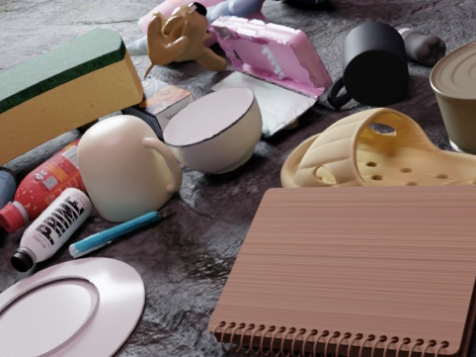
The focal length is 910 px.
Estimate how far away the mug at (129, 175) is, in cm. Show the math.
Endpoints: (110, 116), (145, 213)
Actual size ≈ 11.5 cm
Apparent size = √((145 − 110)² + (213 − 116)²) = 103 px
Depth = focal length × actual size / apparent size = 910 × 11.5 / 103 = 101.6 cm
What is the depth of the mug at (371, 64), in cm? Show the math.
Endpoints: (367, 20), (368, 106)
Actual size ≈ 9.8 cm
Apparent size = √((368 − 367)² + (106 − 20)²) = 86 px
Depth = focal length × actual size / apparent size = 910 × 9.8 / 86 = 103.7 cm
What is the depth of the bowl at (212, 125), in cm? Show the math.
Endpoints: (163, 132), (262, 132)
Actual size ≈ 11.2 cm
Apparent size = 262 − 163 = 99 px
Depth = focal length × actual size / apparent size = 910 × 11.2 / 99 = 102.9 cm
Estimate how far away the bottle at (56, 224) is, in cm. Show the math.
Endpoints: (14, 267), (86, 194)
Actual size ≈ 11.4 cm
Apparent size = √((86 − 14)² + (267 − 194)²) = 103 px
Depth = focal length × actual size / apparent size = 910 × 11.4 / 103 = 100.7 cm
